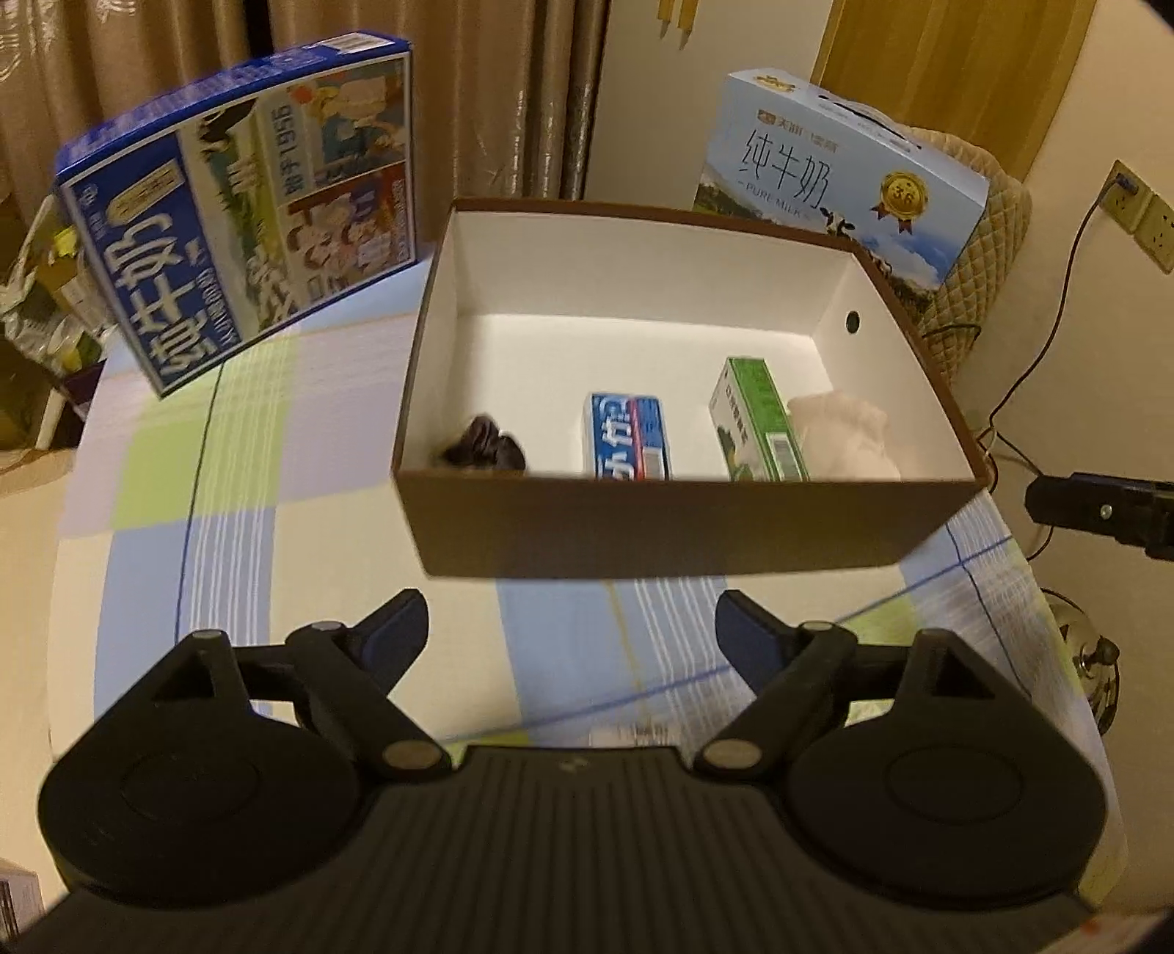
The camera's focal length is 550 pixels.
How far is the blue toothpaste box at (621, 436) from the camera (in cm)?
37.9
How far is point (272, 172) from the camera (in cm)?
31.7
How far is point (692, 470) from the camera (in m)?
0.393
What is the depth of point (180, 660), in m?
0.074
